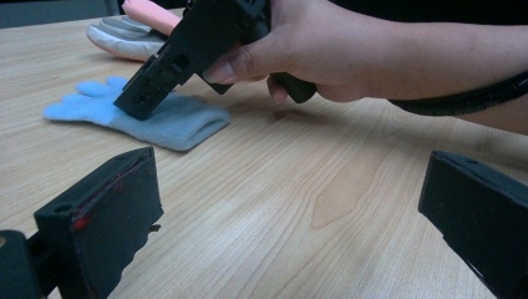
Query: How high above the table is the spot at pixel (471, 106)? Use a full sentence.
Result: Relative to the table, the height of the spot at pixel (471, 106) is 5.0 centimetres.
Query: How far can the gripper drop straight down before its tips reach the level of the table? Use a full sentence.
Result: To bring its tips level with the table, the hand must descend 5.2 centimetres.
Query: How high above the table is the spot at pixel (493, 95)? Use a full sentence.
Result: Measured up from the table, the spot at pixel (493, 95) is at 6.1 centimetres.
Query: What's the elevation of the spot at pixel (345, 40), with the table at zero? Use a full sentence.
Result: Measured up from the table, the spot at pixel (345, 40) is at 7.9 centimetres.
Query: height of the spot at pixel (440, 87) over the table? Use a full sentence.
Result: Measured up from the table, the spot at pixel (440, 87) is at 5.7 centimetres.
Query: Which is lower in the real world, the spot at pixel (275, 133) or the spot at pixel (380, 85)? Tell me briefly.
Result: The one that's lower is the spot at pixel (275, 133).
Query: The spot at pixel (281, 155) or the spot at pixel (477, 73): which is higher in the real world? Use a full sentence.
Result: Of the spot at pixel (281, 155) and the spot at pixel (477, 73), the spot at pixel (477, 73) is higher.
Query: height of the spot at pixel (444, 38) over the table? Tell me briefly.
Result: The spot at pixel (444, 38) is 8.8 centimetres above the table.
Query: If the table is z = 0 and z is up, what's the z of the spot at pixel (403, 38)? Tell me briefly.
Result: The spot at pixel (403, 38) is 8.4 centimetres above the table.
